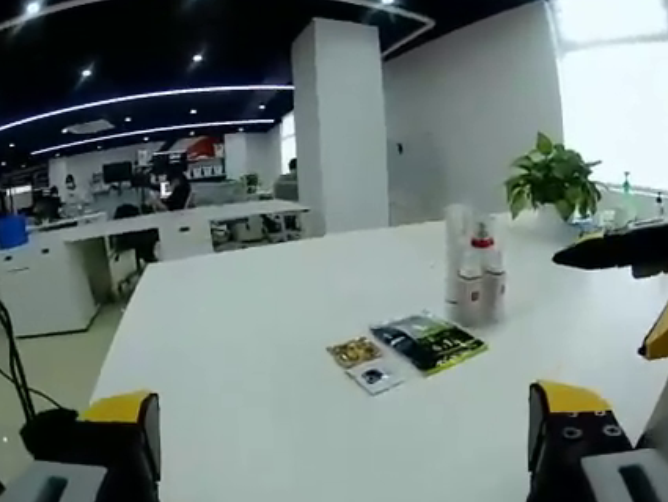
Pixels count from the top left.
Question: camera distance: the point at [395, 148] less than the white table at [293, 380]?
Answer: No

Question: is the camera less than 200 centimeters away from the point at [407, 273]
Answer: Yes

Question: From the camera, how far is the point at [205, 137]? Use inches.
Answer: 202.7 inches

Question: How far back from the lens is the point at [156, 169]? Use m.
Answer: 4.293 meters

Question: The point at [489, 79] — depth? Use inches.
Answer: 96.0 inches

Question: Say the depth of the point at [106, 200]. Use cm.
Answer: 441.9 centimeters

